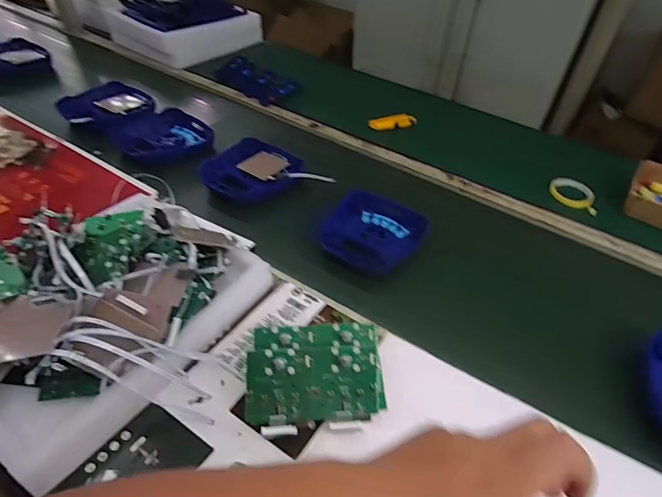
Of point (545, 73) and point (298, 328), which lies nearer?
point (298, 328)

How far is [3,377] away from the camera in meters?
0.450

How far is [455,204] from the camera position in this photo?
2.710 ft

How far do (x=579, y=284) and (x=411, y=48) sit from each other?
1623 mm

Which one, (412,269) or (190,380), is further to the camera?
(412,269)

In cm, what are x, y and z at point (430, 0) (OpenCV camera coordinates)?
(44.5, -109.7, 178.0)

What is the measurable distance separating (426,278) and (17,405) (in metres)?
0.669

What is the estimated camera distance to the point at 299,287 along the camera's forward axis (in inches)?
25.05

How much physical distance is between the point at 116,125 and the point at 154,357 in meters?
0.624

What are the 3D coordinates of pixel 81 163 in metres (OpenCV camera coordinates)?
(-0.481, -0.165, 0.831)

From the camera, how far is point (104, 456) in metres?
0.456

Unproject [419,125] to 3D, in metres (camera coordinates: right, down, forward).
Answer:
(0.220, -0.302, 0.990)

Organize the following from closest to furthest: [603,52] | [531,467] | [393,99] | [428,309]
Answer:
[531,467] < [428,309] < [393,99] < [603,52]

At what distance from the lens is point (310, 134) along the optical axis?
97.6 cm

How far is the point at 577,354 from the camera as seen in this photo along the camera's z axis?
0.676m

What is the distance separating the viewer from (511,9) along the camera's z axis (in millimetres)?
1675

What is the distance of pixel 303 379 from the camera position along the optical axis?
0.472m

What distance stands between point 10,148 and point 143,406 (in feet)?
2.187

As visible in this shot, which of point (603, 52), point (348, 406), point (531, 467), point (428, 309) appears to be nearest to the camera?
point (531, 467)

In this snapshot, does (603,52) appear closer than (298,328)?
No

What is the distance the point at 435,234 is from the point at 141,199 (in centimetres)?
55.2

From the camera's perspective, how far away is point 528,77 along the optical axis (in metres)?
1.795

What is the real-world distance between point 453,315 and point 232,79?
0.841 m
